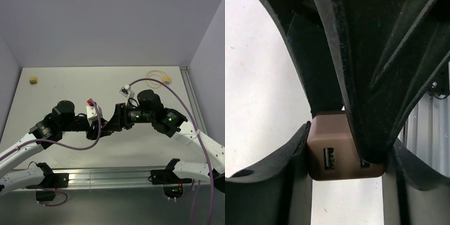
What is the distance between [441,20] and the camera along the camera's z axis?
3.79 inches

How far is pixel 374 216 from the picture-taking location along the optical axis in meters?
0.371

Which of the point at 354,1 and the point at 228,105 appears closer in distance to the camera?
the point at 354,1

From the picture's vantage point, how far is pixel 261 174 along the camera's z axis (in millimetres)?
78

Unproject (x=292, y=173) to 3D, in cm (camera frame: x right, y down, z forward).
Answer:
(-1.8, 2.4, 9.6)

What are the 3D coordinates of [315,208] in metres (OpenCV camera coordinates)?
(-0.034, 0.153, 0.378)

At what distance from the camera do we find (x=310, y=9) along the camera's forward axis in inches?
5.49

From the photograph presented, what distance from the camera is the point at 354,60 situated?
0.088m

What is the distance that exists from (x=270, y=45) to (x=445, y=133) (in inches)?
16.02

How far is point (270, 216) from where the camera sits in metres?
0.076

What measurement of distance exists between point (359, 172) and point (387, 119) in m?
0.033

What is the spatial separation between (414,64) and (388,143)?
1.52 inches

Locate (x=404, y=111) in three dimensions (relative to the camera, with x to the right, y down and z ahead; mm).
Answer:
(31, -1, 105)

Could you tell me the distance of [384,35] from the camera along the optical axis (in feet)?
0.300

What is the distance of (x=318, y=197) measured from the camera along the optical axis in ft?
1.262

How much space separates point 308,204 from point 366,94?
7.1cm

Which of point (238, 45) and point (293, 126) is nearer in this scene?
point (293, 126)

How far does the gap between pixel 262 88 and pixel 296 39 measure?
1.154 feet

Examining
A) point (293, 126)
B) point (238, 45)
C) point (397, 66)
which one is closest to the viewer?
point (397, 66)

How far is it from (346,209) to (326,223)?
0.037 m

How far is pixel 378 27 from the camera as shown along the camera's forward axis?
0.089m

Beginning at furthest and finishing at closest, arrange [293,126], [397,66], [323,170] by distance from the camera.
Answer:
[293,126] > [323,170] > [397,66]

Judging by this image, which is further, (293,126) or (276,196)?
(293,126)
